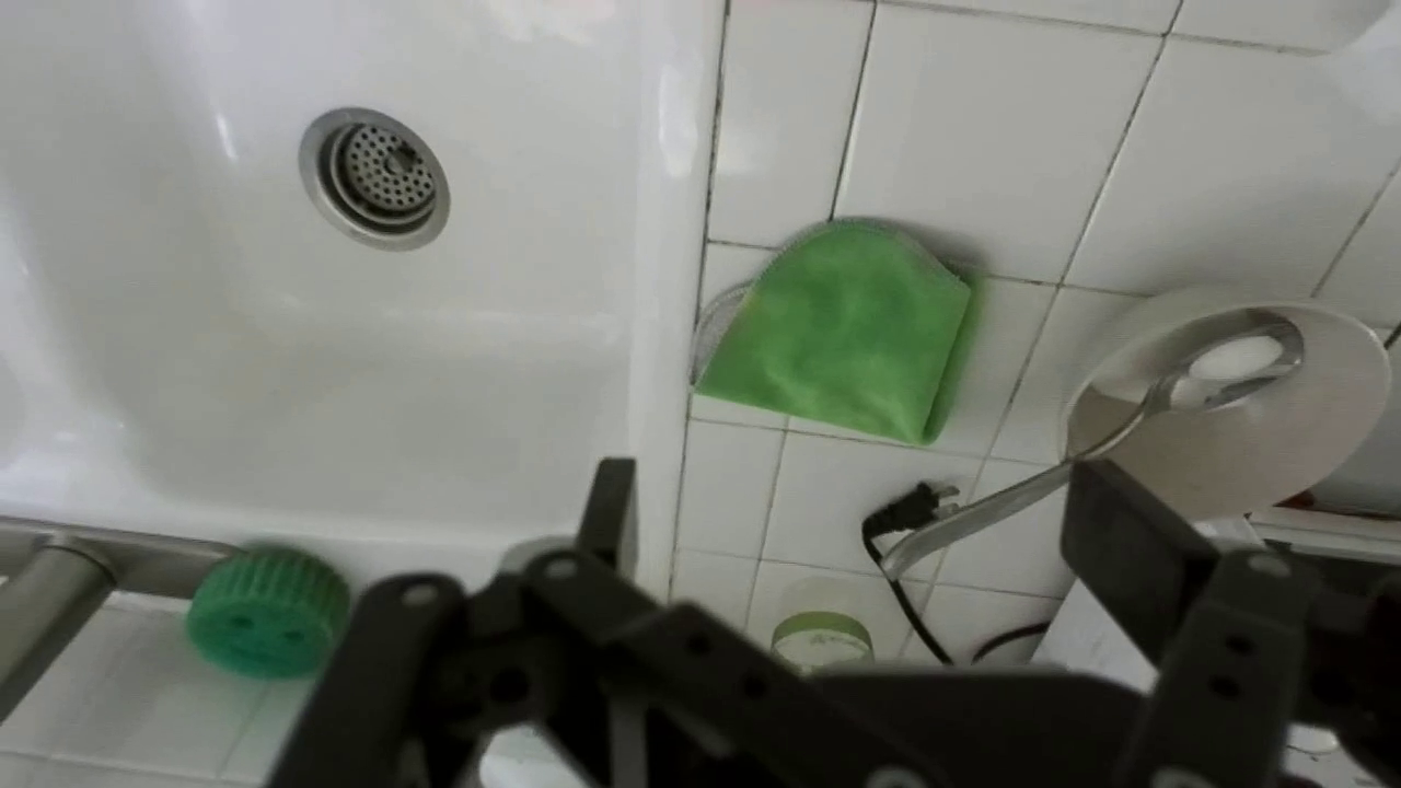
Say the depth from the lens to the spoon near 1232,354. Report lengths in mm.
352 mm
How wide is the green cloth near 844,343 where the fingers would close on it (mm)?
108 mm
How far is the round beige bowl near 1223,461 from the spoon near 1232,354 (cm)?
5.6 cm
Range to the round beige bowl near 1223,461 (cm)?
37.6 cm
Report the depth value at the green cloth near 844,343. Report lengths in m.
0.382 m
